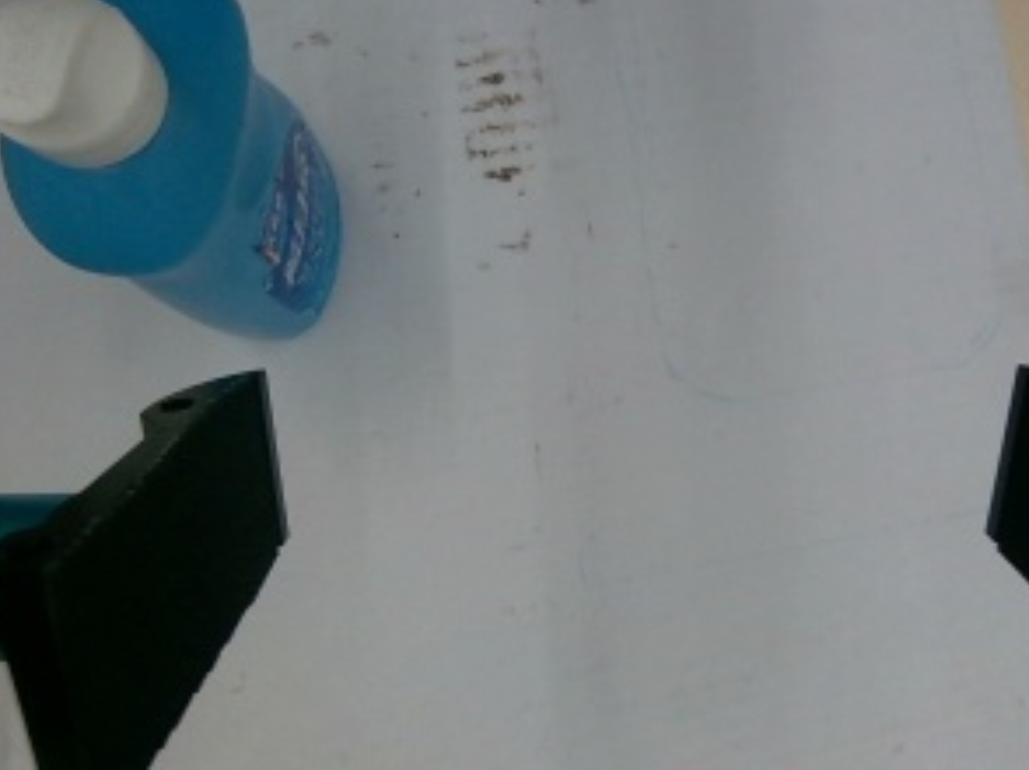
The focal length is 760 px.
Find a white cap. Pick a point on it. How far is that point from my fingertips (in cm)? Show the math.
Where the fingertips would meet: pixel (611, 407), depth ~ 11.2 cm
White cap: pixel (71, 78), depth ~ 13.8 cm
Ahead = object depth - fingertip depth = 13.8 - 11.2 = 2.6 cm
Right of the fingertips ~ -9.7 cm
Down from the fingertips ~ -5.8 cm
Distance = sqrt(ahead**2 + right**2 + down**2) = sqrt(2.6**2 + (-9.7)**2 + (-5.8)**2) = 11.6 cm
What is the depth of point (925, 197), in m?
0.375
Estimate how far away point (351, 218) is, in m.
0.339
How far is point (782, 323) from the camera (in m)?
0.359
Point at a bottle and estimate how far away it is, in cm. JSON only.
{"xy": [162, 162], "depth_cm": 16.7}
